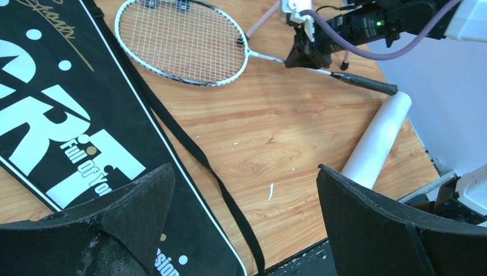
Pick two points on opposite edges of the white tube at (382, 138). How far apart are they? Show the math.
Real size ≈ 6.5 cm
Opposite edges: (366, 130), (392, 144)
Apparent size = √((392 − 366)² + (144 − 130)²) = 30 px
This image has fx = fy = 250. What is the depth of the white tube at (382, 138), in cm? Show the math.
Depth = focal length × real size ÷ apparent size = 250 × 6.5 ÷ 30 = 54.2 cm
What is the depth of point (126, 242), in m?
0.090
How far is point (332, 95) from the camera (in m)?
0.626
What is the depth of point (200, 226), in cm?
34.4
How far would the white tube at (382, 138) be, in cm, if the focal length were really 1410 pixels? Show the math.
Depth = focal length × real size ÷ apparent size = 1410 × 6.5 ÷ 30 = 305.5 cm
